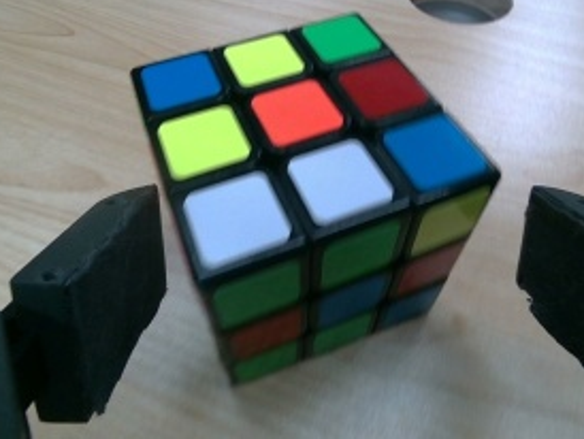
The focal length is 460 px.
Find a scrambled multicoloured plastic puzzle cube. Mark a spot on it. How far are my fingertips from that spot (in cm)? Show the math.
Where the fingertips would meet: pixel (339, 210), depth: about 11.2 cm
Scrambled multicoloured plastic puzzle cube: pixel (316, 192), depth: about 8.0 cm
Forward = object depth - fingertip depth = 8.0 - 11.2 = -3.2 cm
Right of the fingertips: about -0.7 cm
Down from the fingertips: about -0.5 cm
Straight-line distance = sqrt(forward^2 + right^2 + down^2) = sqrt((-3.2)^2 + (-0.7)^2 + (-0.5)^2) = 3.3 cm
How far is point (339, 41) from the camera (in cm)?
10.5
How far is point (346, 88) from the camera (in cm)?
9.6
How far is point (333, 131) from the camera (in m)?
0.089
